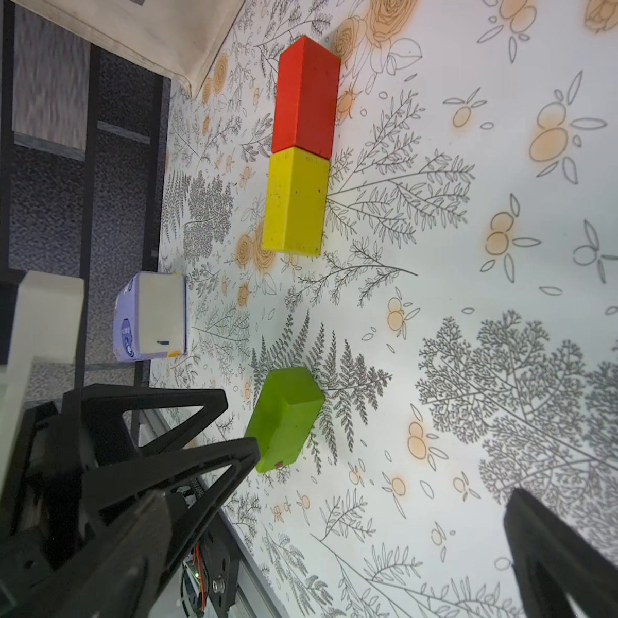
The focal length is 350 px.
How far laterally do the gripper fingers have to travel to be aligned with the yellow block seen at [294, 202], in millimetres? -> The sideways correction needed to align the end effector with the yellow block seen at [294, 202] is 25 mm left.
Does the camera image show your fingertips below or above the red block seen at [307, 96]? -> The fingertips appear below the red block seen at [307, 96] in the camera image.
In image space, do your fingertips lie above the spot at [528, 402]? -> No.
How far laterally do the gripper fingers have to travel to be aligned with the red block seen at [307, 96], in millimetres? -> The sideways correction needed to align the end effector with the red block seen at [307, 96] is 17 mm left.
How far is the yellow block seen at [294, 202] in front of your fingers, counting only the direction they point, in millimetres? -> Measured along the approach axis, the fingertips are short of the yellow block seen at [294, 202] by 158 mm.
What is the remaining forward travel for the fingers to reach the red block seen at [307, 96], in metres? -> Only counting the approach direction, the red block seen at [307, 96] is forward of the fingertip plane by 0.180 m.
